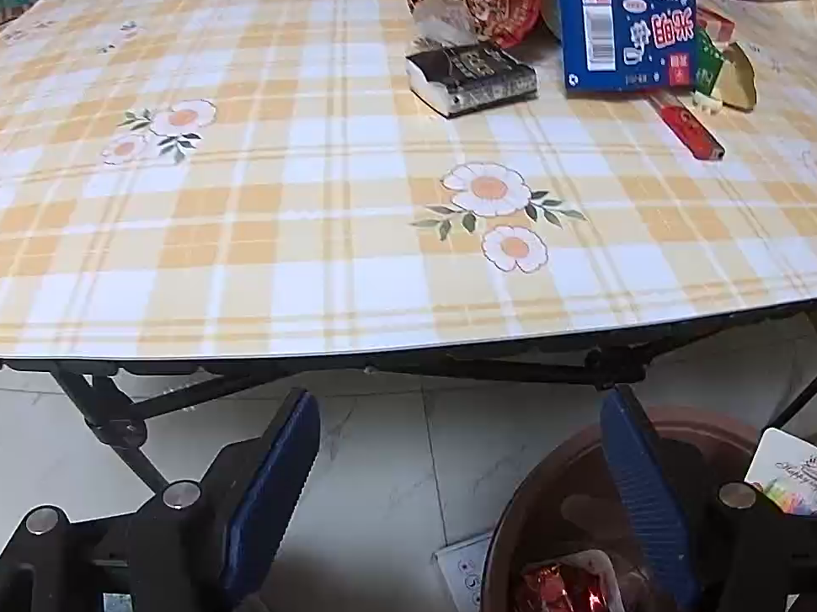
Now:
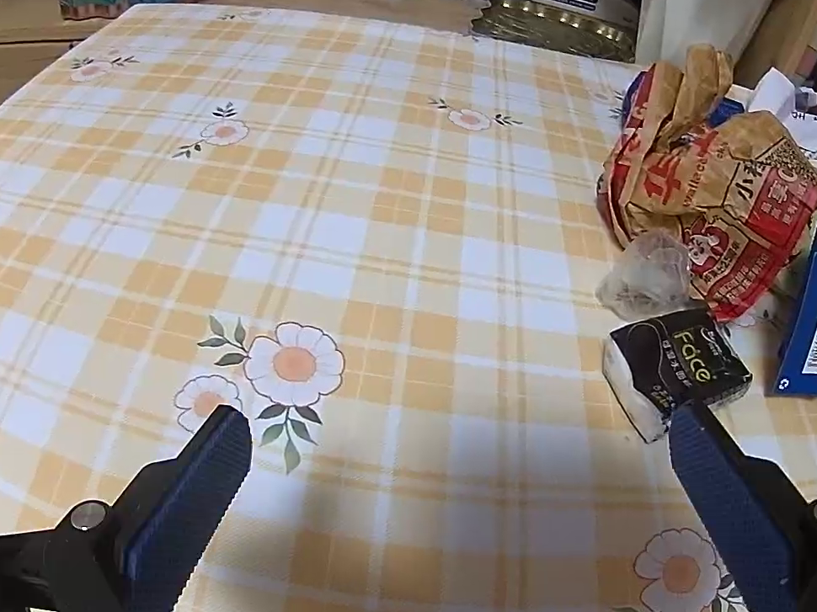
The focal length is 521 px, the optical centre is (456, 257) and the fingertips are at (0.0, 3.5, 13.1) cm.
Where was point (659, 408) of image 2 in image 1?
[447, 87]
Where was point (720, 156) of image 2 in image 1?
out of view
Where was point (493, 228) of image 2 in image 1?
[328, 38]
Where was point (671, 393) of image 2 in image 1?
[458, 80]
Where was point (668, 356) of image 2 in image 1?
[456, 65]
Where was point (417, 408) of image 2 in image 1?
[267, 120]
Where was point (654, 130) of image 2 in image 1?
out of view
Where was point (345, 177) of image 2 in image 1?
[218, 35]
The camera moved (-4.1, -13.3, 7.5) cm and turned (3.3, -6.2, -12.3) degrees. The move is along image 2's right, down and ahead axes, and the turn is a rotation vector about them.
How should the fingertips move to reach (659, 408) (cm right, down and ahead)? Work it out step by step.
Match in image 1: (447, 87)
Lens distortion: too large to triangulate
Depth ≈ 19.2 cm
Right of the camera ≈ 8.1 cm
Down from the camera ≈ 6.1 cm
Offset = (right, down, depth) − fingertips = (8.1, 6.1, 19.2) − (0.0, 3.5, 13.1) = (8.1, 2.6, 6.1) cm
Between the fingers? no
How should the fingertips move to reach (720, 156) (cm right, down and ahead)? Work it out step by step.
Match in image 1: out of view, so can't triangulate
Depth ≈ 23.3 cm
Right of the camera ≈ 13.2 cm
Down from the camera ≈ -5.1 cm
Offset = (right, down, depth) − fingertips = (13.2, -5.1, 23.3) − (0.0, 3.5, 13.1) = (13.2, -8.6, 10.2) cm
Between the fingers? no
